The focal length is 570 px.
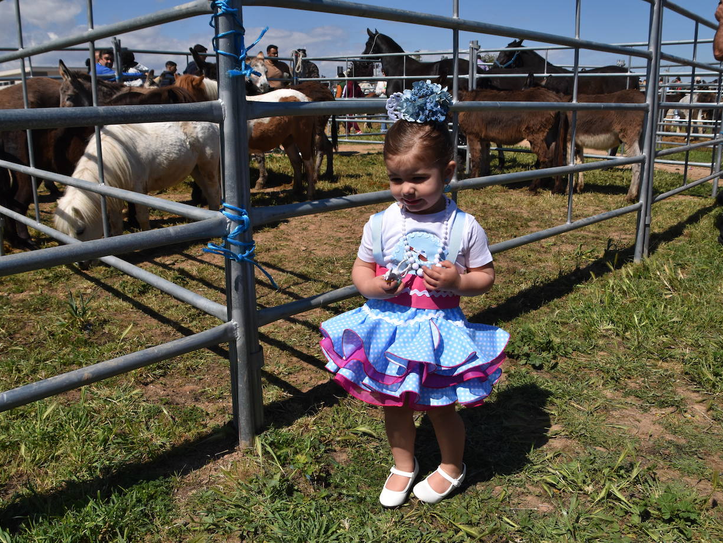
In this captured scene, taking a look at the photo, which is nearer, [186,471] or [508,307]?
[186,471]

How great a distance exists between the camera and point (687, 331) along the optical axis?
9.71ft

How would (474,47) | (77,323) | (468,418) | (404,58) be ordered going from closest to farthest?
(468,418), (77,323), (474,47), (404,58)

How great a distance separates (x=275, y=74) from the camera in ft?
37.6

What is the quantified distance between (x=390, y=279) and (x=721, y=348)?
6.69 feet

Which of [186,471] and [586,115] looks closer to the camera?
[186,471]

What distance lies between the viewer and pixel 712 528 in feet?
5.46

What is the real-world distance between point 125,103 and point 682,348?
17.4 ft

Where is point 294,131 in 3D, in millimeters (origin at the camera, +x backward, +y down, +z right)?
(-7261, -1786, -855)

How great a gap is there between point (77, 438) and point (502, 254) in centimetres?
345

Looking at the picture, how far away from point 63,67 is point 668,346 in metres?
5.53

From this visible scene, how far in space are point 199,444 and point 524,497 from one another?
1.14 meters

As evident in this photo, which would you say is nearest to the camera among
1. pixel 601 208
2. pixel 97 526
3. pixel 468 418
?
pixel 97 526

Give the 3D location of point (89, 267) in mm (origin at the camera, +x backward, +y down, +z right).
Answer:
(-4319, -34, -2083)

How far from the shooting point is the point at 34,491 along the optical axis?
1766 millimetres

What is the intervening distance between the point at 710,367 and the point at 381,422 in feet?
5.12

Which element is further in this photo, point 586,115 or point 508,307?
point 586,115

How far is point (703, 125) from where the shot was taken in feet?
29.6

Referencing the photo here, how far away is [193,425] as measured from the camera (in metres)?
2.19

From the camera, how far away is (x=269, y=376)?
263 centimetres

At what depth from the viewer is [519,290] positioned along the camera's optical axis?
3.73 meters

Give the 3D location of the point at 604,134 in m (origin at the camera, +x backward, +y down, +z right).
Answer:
(-7.44, -1.76, 3.14)

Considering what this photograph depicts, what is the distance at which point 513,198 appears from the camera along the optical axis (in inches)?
282
